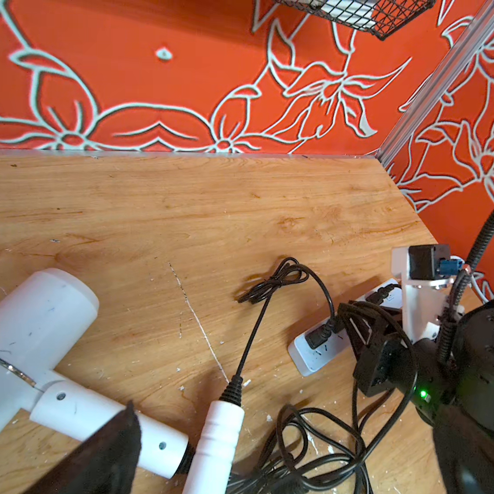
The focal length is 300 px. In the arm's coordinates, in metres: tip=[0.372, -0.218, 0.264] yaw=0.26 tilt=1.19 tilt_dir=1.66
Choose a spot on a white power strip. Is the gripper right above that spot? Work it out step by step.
White power strip: at (311, 358)
Going straight down, the gripper lands at: (189, 479)
Gap right in the image ≈ 0.125 m
Gap up in the image ≈ 0.118 m
Image right, in the arm's axes = (cos(yaw), sin(yaw)) = (cos(0.26), sin(0.26)) = (0.966, 0.257)
Image up, in the arm's axes = (-sin(yaw), cos(yaw)) = (-0.257, 0.966)
Move = gap right × image right + gap up × image up = 0.125 × (0.966, 0.257) + 0.118 × (-0.257, 0.966) = (0.090, 0.146) m
New position = tip + move = (0.372, -0.218) + (0.090, 0.146) = (0.462, -0.072) m
Distance to move = √(0.090² + 0.146²) = 0.172 m
Lined up (within 0.02 m)? 0.172 ≥ 0.02, so no
